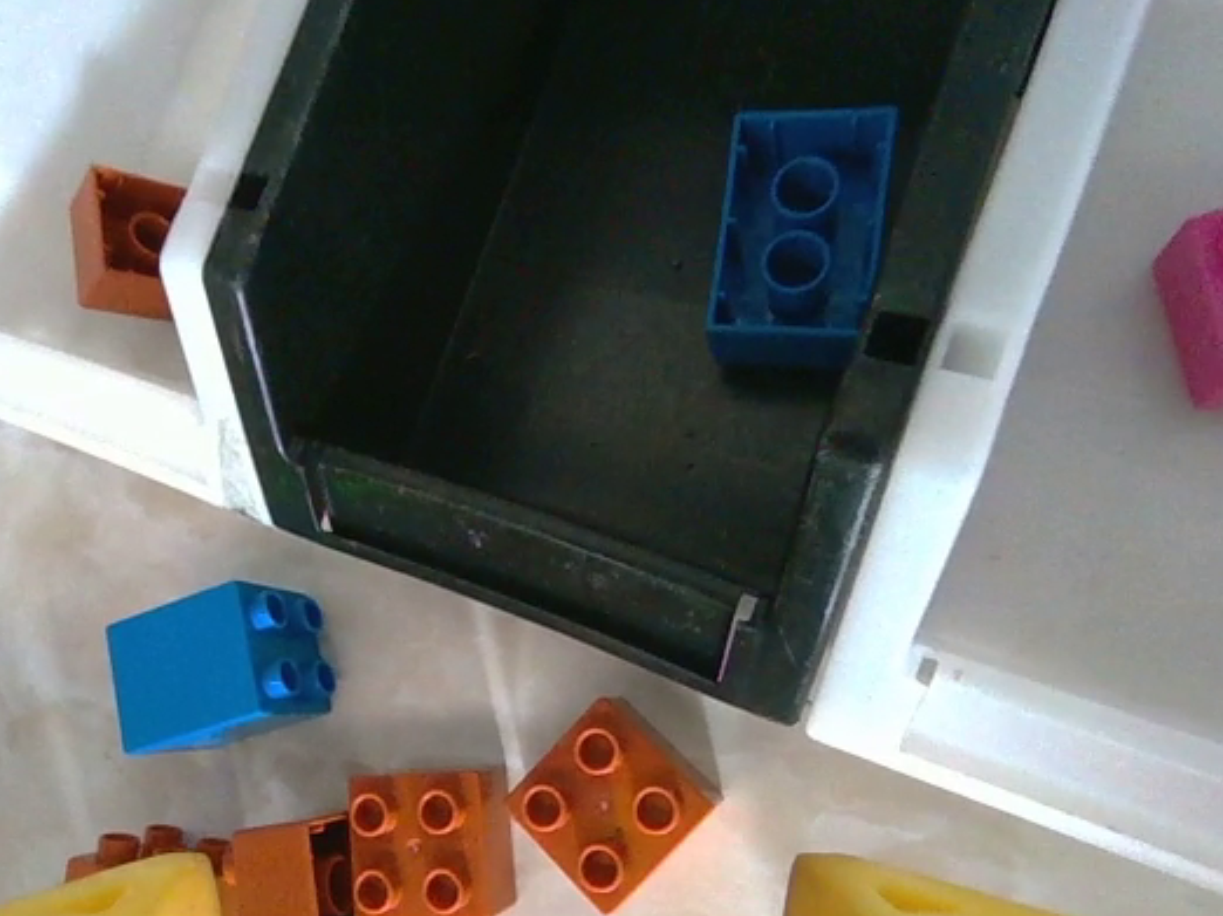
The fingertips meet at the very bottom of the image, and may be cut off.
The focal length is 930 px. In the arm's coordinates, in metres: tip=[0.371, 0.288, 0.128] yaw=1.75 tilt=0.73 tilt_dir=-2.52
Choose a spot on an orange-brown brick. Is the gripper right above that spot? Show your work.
Orange-brown brick: at (607, 802)
Going straight down, the gripper lands at: (674, 822)
Gap right in the picture: about -0.013 m
Gap up in the picture: about 0.004 m
Picture right, in the arm's axes = (cos(yaw), sin(yaw)) = (cos(1.75), sin(1.75)) = (-0.178, 0.984)
Picture up, in the arm's axes = (-sin(yaw), cos(yaw)) = (-0.984, -0.178)
Move = gap right * picture right + gap up * picture up = -0.013 * (-0.178, 0.984) + 0.004 * (-0.984, -0.178) = (-0.002, -0.014) m
New position = tip + move = (0.371, 0.288) + (-0.002, -0.014) = (0.369, 0.274) m
Length of the move = sqrt((-0.002)^2 + (-0.014)^2) = 0.014 m
Lined up (within 0.02 m)? 0.014 < 0.02, so yes
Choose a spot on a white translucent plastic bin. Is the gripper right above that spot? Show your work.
White translucent plastic bin: at (1041, 647)
Going straight down, the gripper lands at: (674, 822)
Gap right in the picture: about 0.069 m
Gap up in the picture: about 0.033 m
Picture right, in the arm's axes = (cos(yaw), sin(yaw)) = (cos(1.75), sin(1.75)) = (-0.178, 0.984)
Picture up, in the arm's axes = (-sin(yaw), cos(yaw)) = (-0.984, -0.178)
Move = gap right * picture right + gap up * picture up = 0.069 * (-0.178, 0.984) + 0.033 * (-0.984, -0.178) = (-0.045, 0.062) m
New position = tip + move = (0.371, 0.288) + (-0.045, 0.062) = (0.326, 0.350) m
Length of the move = sqrt((-0.045)^2 + 0.062^2) = 0.077 m
Lined up (within 0.02 m)? 0.077 >= 0.02, so no
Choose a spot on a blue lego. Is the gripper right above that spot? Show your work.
Blue lego: at (807, 181)
Going straight down, the gripper lands at: (674, 822)
Gap right in the picture: about 0.033 m
Gap up in the picture: about 0.127 m
Picture right, in the arm's axes = (cos(yaw), sin(yaw)) = (cos(1.75), sin(1.75)) = (-0.178, 0.984)
Picture up, in the arm's axes = (-sin(yaw), cos(yaw)) = (-0.984, -0.178)
Move = gap right * picture right + gap up * picture up = 0.033 * (-0.178, 0.984) + 0.127 * (-0.984, -0.178) = (-0.131, 0.010) m
New position = tip + move = (0.371, 0.288) + (-0.131, 0.010) = (0.240, 0.298) m
Length of the move = sqrt((-0.131)^2 + 0.010^2) = 0.131 m
Lined up (within 0.02 m)? 0.131 >= 0.02, so no
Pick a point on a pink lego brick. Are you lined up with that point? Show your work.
Pink lego brick: at (1203, 263)
Going straight down, the gripper lands at: (674, 822)
Gap right in the picture: about 0.098 m
Gap up in the picture: about 0.098 m
Picture right, in the arm's axes = (cos(yaw), sin(yaw)) = (cos(1.75), sin(1.75)) = (-0.178, 0.984)
Picture up, in the arm's axes = (-sin(yaw), cos(yaw)) = (-0.984, -0.178)
Move = gap right * picture right + gap up * picture up = 0.098 * (-0.178, 0.984) + 0.098 * (-0.984, -0.178) = (-0.114, 0.079) m
New position = tip + move = (0.371, 0.288) + (-0.114, 0.079) = (0.257, 0.367) m
Length of the move = sqrt((-0.114)^2 + 0.079^2) = 0.139 m
Lined up (within 0.02 m)? 0.139 >= 0.02, so no
